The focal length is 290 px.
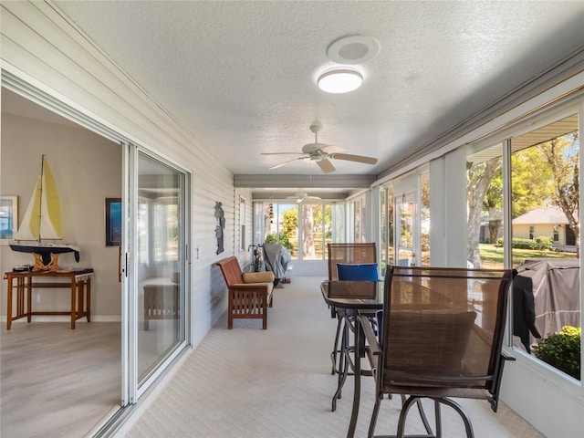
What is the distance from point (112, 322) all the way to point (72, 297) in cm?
65

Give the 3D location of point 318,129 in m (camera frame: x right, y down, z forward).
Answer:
(0.27, -0.92, 3.01)

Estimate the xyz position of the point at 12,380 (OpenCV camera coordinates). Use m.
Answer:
(-2.51, 1.45, 2.65)

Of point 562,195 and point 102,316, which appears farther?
point 102,316

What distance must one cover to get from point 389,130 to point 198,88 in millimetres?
2051

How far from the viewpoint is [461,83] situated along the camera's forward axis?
2146 mm

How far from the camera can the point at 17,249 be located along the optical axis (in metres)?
4.09

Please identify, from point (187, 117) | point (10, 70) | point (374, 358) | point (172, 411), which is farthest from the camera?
point (187, 117)

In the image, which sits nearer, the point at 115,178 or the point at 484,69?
the point at 484,69

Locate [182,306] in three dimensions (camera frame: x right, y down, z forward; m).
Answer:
(-1.24, 0.98, 3.33)

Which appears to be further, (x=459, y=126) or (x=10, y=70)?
(x=459, y=126)

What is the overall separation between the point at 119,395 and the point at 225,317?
2.41m

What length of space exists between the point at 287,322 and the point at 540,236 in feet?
10.7

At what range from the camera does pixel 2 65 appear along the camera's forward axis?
3.86 feet

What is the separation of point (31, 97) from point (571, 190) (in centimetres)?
312

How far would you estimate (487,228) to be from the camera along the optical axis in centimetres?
274

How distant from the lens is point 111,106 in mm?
1911

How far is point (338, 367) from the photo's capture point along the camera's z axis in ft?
9.79

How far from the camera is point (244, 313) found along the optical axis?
4234mm

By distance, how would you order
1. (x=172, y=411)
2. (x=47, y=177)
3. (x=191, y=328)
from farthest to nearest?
(x=47, y=177) > (x=191, y=328) > (x=172, y=411)

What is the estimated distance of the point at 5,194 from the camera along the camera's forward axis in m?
4.23

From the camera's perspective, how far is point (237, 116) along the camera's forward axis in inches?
110

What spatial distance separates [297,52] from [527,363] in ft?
8.80
